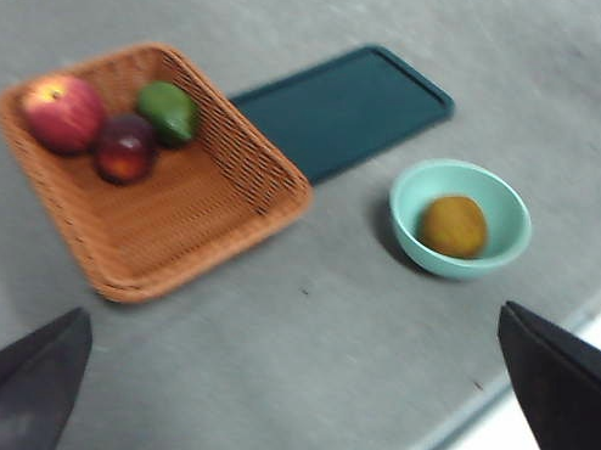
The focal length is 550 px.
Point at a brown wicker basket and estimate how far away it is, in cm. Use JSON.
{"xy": [222, 192], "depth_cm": 54.9}
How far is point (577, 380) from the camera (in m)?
0.092
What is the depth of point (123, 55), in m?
0.597
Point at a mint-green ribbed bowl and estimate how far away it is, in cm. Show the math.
Location: (430, 180)
Opposite edges: (392, 219), (529, 219)
Apparent size = 529 - 392 = 137 px
Actual size ~ 12.3 cm
Distance from the camera = focal length * actual size / apparent size = 550 * 12.3 / 137 = 49.4 cm
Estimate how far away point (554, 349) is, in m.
0.099
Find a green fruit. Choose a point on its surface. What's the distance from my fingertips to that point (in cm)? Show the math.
Where the fingertips would meet: pixel (302, 320), depth ~ 12.3 cm
Green fruit: pixel (164, 105), depth ~ 54.8 cm
Forward = object depth - fingertip depth = 54.8 - 12.3 = 42.5 cm
Right of the fingertips ~ -13.3 cm
Down from the fingertips ~ -11.2 cm
Distance = sqrt(forward**2 + right**2 + down**2) = sqrt(42.5**2 + (-13.3)**2 + (-11.2)**2) = 45.9 cm
